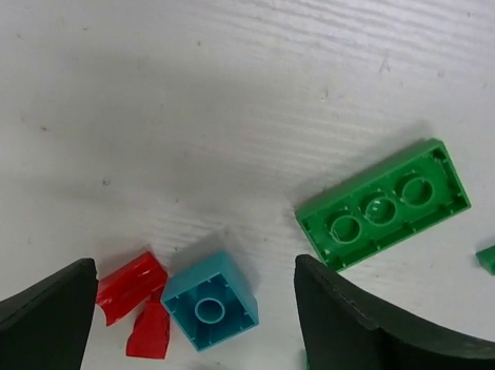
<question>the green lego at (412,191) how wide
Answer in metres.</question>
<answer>around 0.033 meters</answer>
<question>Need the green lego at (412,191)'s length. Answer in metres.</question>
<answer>around 0.063 meters</answer>
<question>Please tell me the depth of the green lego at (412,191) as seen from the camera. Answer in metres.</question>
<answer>around 0.171 meters</answer>
